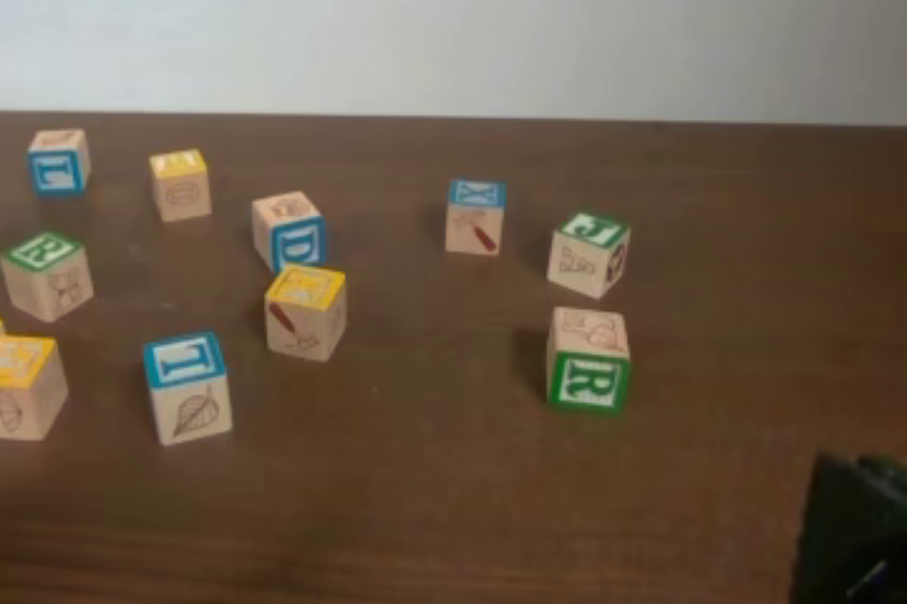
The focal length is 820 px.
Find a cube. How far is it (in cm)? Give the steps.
Pixel: (185, 371)
Edges: (179, 339), (197, 436)
Span in pixels = √((197 - 179)² + (436 - 339)²) = 99 px
Physical span ≈ 4.0 cm
Depth = focal length × physical span / span in pixels = 820 × 4.0 / 99 = 33.1 cm
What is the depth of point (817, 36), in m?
0.58
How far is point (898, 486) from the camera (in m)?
0.08
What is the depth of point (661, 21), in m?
0.59
